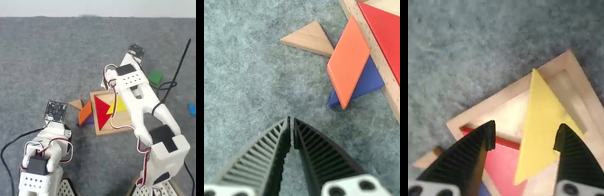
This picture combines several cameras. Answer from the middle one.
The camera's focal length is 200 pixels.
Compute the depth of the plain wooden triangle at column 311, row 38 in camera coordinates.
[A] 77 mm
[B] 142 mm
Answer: B
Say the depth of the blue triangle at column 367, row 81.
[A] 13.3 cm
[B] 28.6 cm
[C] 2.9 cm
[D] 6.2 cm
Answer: A
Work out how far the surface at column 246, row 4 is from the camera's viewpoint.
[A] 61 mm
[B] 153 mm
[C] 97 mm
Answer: B
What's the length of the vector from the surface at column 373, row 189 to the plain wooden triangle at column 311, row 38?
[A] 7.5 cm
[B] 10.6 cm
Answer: B
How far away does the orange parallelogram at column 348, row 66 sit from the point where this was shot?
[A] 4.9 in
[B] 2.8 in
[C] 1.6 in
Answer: A
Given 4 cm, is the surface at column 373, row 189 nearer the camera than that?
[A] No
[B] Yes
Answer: A
